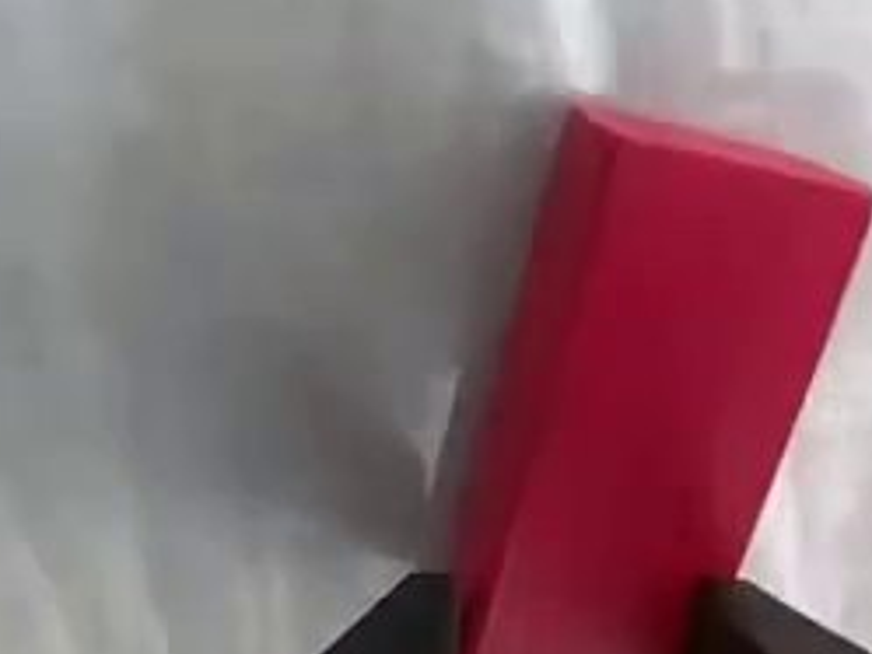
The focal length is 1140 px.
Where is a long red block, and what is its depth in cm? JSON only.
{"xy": [642, 480], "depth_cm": 9.5}
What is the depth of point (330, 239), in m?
0.10
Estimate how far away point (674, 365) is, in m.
0.09
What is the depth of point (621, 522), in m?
0.10
